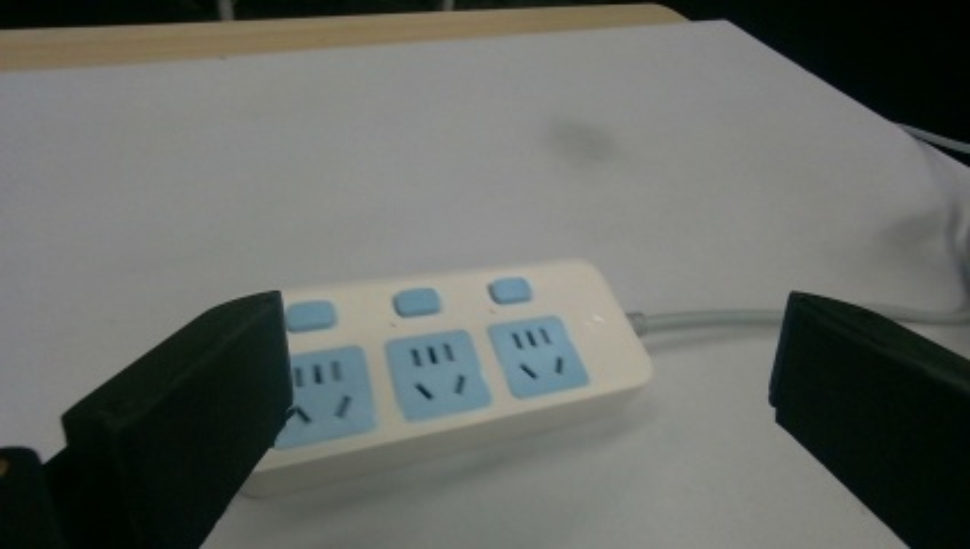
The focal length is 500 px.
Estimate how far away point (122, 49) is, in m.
0.335
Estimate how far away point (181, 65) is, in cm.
32.2
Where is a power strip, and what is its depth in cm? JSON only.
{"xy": [447, 362], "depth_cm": 18.9}
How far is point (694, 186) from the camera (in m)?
0.362
